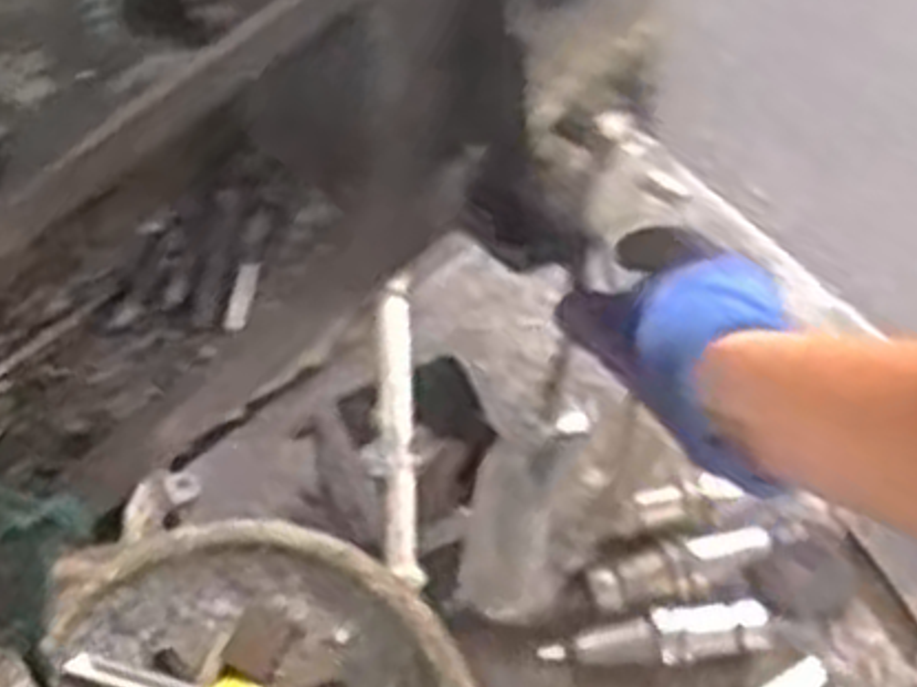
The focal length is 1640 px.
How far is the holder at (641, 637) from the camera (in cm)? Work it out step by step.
Endpoints: (536, 655), (774, 626)
Physical size ≈ 20.3 cm
Size in the image = √((774 - 536)² + (655 - 626)²) = 240 px
Distance = focal length · physical size / size in the image = 1640 · 20.3 / 240 = 138.7 cm
